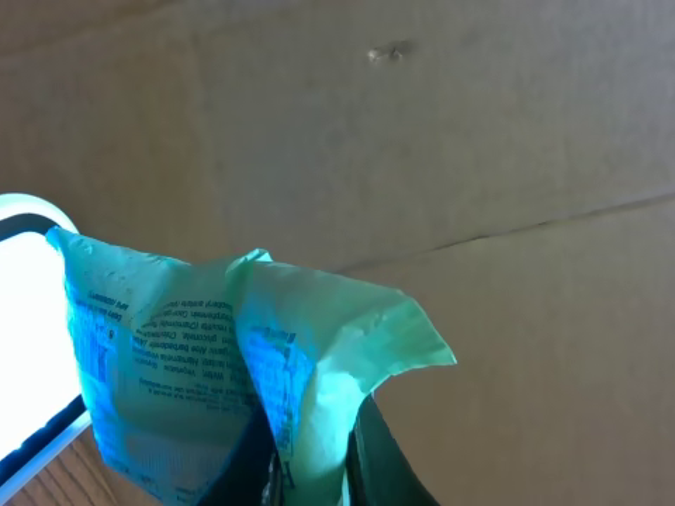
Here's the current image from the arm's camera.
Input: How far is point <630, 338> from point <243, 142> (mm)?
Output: 229 mm.
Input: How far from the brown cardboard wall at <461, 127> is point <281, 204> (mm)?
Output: 94 mm.
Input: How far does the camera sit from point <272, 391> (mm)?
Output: 79 mm.
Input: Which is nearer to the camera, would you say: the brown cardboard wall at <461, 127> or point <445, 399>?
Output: The brown cardboard wall at <461, 127>.
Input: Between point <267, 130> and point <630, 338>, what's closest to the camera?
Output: Point <267, 130>.
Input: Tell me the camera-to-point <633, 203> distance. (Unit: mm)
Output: 228 mm.
